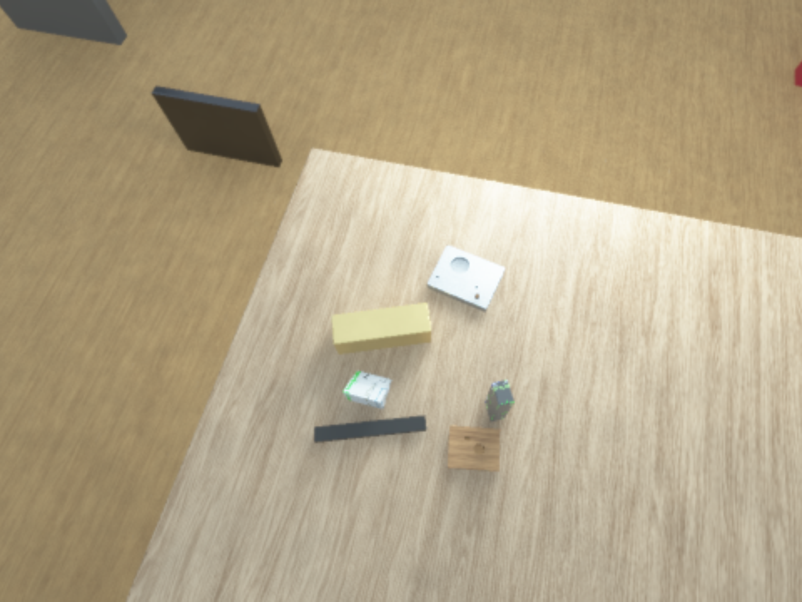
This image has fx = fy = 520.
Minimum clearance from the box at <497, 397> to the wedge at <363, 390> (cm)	12.9
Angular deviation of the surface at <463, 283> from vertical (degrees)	89
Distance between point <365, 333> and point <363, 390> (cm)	7.5
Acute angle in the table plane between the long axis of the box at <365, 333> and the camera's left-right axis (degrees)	7
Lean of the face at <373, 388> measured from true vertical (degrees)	45
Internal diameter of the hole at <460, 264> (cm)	2.9
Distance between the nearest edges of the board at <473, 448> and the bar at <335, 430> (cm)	2.9
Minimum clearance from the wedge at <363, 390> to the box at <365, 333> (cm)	2.6
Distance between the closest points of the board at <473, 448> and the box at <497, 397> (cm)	1.0
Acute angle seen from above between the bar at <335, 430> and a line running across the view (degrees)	5
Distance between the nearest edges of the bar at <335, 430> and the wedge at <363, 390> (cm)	1.5
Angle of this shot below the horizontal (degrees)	66
